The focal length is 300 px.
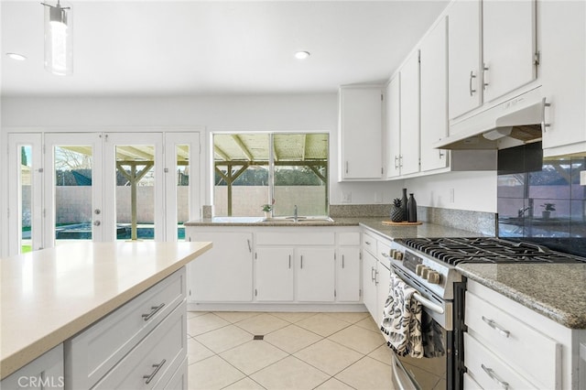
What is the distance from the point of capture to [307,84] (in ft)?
11.0

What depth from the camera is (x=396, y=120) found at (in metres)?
2.89

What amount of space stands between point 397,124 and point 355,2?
126 centimetres

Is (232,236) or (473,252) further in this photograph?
(232,236)

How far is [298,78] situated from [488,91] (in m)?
2.00

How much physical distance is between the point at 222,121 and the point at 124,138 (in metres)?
1.25

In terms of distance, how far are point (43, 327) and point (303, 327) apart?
2.45 meters

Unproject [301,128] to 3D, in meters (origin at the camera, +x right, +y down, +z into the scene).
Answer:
(0.11, -0.82, 3.70)

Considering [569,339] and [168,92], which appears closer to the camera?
[569,339]

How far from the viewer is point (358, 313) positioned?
3125 mm

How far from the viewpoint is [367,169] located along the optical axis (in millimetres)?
3336

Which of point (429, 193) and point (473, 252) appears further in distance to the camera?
point (429, 193)

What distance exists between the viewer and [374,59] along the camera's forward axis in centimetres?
270

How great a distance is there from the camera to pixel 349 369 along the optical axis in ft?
6.98

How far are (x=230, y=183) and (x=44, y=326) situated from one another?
3.23 m

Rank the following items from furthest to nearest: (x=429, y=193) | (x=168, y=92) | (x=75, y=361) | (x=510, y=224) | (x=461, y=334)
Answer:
(x=168, y=92) → (x=429, y=193) → (x=510, y=224) → (x=461, y=334) → (x=75, y=361)

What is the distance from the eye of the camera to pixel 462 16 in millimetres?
1740

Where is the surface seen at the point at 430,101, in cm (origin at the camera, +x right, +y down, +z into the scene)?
(99, -67, 215)

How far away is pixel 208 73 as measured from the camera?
3.00 meters

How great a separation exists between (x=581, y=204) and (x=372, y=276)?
164 cm

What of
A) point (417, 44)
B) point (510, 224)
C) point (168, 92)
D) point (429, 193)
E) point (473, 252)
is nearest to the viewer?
point (473, 252)

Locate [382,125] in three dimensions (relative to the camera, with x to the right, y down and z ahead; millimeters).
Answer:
(985, -762, 3312)

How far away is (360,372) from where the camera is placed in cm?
210
